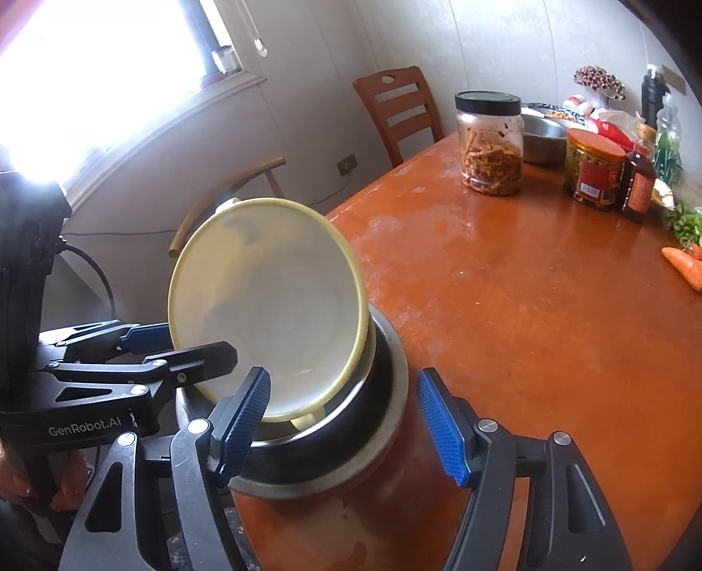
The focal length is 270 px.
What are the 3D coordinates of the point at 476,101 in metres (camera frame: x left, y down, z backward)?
(-0.158, -0.241, -0.233)

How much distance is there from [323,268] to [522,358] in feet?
0.558

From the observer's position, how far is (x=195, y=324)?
0.146 m

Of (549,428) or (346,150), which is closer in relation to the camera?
(549,428)

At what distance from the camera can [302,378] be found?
5.55 inches

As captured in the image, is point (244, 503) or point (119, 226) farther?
point (119, 226)

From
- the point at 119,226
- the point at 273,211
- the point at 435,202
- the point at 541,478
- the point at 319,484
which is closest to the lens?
the point at 541,478

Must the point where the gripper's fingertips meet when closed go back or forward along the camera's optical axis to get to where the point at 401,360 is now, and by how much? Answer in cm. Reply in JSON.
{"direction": "forward", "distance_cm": 2.1}

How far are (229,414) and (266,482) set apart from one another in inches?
2.43

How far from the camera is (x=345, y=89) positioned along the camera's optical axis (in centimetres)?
96.8

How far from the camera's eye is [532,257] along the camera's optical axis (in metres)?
0.237

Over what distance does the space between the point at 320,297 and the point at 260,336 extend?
0.147ft

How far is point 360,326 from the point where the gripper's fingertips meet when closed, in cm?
2.5

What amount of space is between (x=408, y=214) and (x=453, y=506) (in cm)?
32.3

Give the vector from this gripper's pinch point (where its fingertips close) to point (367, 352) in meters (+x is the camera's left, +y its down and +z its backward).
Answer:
(-0.010, -0.009, -0.010)

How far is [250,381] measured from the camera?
0.338 feet

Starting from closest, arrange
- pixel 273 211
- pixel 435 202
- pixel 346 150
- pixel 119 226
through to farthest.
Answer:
pixel 273 211
pixel 435 202
pixel 119 226
pixel 346 150

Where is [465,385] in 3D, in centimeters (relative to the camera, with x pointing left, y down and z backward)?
(-9.0, 6.5, -18.4)

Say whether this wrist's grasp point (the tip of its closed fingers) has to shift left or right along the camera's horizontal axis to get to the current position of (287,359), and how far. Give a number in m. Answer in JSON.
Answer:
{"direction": "left", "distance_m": 0.035}

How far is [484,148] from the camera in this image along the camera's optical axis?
0.276 m

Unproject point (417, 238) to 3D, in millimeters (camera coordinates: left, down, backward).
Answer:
(-82, -71, -302)

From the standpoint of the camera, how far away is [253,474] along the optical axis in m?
0.114

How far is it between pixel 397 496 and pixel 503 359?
0.131 m

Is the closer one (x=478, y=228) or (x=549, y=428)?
(x=549, y=428)

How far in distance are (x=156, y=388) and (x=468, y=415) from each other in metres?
0.123

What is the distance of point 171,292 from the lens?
13.6 centimetres

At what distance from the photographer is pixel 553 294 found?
0.204m
